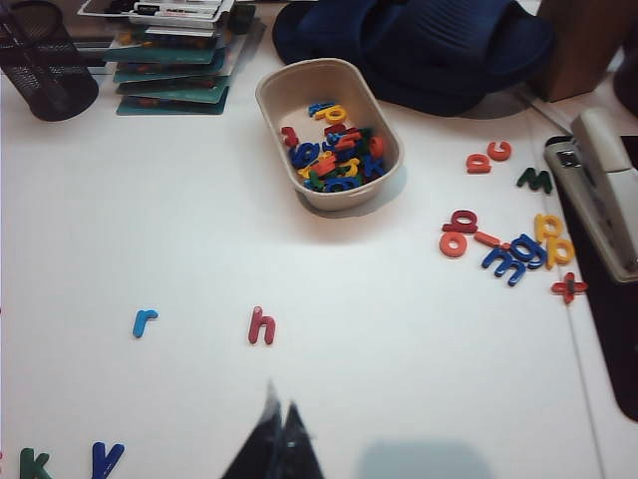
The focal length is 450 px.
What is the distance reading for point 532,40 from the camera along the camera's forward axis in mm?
448

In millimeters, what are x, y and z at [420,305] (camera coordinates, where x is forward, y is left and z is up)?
(391, -82, -58)

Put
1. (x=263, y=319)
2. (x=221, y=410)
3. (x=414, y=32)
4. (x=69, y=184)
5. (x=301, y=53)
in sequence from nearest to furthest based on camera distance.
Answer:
(x=221, y=410), (x=263, y=319), (x=414, y=32), (x=69, y=184), (x=301, y=53)

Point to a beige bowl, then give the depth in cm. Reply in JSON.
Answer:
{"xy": [344, 198], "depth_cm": 41.3}

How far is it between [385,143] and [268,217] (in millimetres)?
137

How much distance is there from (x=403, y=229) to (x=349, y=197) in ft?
0.210

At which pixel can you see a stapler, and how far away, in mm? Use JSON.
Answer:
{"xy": [598, 191], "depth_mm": 407}

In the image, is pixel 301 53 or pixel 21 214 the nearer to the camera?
pixel 21 214

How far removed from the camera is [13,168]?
0.506m

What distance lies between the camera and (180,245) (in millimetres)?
438

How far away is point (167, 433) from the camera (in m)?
0.346

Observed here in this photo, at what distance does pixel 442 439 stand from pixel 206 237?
0.272 m

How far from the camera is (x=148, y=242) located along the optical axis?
44.1 cm

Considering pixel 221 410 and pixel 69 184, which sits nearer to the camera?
pixel 221 410

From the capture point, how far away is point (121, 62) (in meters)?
0.541

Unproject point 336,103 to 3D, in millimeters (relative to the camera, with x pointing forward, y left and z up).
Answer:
(522, -13, 155)

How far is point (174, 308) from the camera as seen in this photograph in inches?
15.82

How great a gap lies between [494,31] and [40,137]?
0.513 metres

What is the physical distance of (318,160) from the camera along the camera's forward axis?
46.3 centimetres
